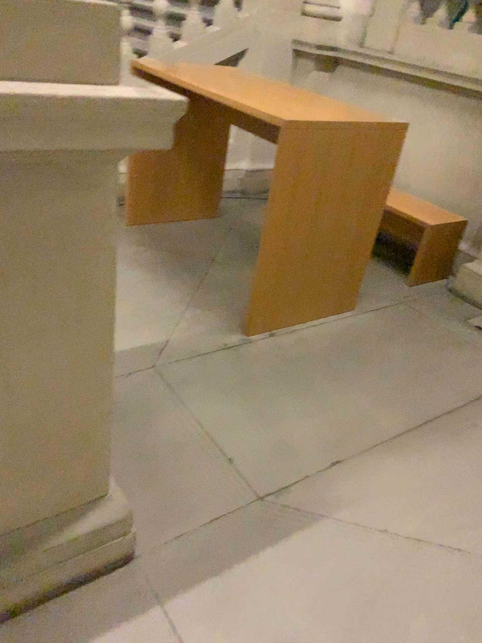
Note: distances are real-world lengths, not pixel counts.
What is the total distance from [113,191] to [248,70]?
3740 mm

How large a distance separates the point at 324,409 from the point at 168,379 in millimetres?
705

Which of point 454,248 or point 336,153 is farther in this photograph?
point 454,248

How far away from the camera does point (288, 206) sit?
2.50 meters

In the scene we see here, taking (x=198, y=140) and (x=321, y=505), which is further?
(x=198, y=140)

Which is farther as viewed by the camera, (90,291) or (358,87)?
(358,87)

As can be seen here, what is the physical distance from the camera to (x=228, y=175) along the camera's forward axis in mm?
4789

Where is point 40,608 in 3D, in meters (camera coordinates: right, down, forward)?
(-0.54, 0.80, 1.45)

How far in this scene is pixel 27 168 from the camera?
3.12 feet

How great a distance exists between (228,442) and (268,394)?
1.24 ft

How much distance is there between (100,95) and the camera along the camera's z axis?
35.8 inches

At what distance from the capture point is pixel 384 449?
221 cm

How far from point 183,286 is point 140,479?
4.90ft

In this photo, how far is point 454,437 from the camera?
2.33m

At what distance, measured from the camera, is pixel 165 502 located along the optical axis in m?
1.81

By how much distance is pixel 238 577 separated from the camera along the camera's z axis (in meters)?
1.61

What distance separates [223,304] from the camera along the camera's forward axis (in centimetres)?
307

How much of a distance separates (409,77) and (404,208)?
3.90ft

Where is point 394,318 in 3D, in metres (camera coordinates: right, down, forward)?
(0.92, 0.03, 3.20)

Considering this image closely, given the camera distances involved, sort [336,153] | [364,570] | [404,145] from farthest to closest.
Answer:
[404,145] > [336,153] > [364,570]

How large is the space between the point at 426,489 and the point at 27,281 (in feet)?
5.48

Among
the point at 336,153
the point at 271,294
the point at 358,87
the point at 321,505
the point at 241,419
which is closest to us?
the point at 321,505

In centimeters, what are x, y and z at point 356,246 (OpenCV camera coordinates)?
(64, -38, 295)
